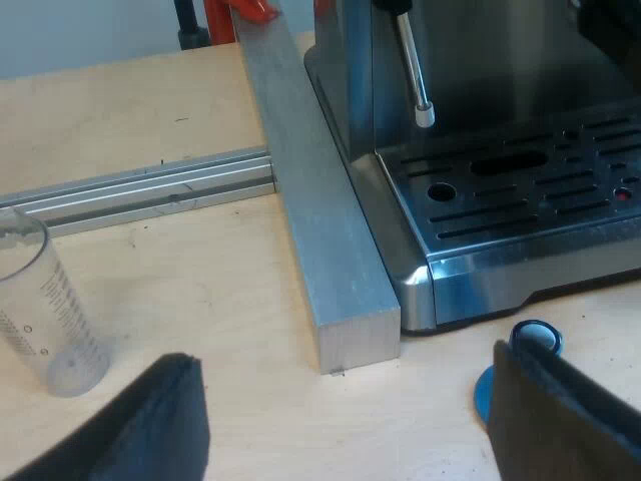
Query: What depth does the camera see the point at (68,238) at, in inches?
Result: 19.0 in
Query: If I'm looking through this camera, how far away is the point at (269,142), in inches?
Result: 18.6 in
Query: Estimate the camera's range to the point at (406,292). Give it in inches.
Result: 14.2 in
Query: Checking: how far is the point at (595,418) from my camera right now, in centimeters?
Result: 8.4 cm
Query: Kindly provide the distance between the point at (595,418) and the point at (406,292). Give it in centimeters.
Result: 27.7 cm
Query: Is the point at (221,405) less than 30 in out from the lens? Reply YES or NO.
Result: YES
